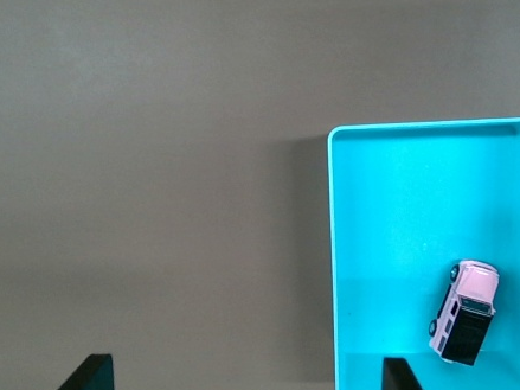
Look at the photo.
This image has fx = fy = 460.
the pink jeep separation from fingertips = 449 millimeters
